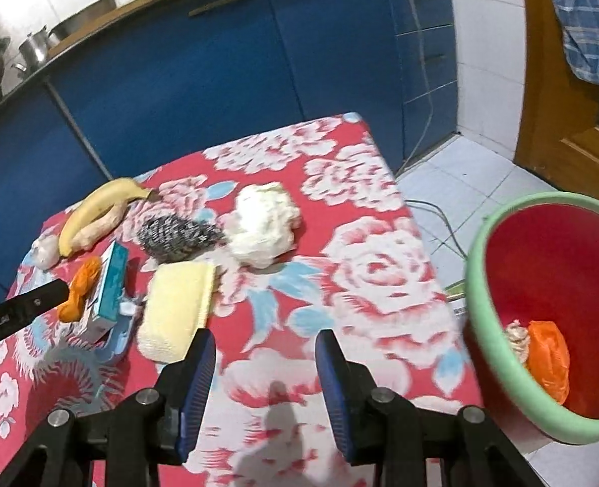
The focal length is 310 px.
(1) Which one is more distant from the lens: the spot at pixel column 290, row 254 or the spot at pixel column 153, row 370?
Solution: The spot at pixel column 290, row 254 is farther.
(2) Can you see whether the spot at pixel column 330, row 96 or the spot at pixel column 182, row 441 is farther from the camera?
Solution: I think the spot at pixel column 330, row 96.
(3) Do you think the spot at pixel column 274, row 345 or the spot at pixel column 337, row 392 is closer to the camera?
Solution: I'd say the spot at pixel column 337, row 392.
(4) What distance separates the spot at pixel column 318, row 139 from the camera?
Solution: About 358 mm.
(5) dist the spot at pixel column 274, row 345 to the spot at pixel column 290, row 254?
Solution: I'd say 77 mm.
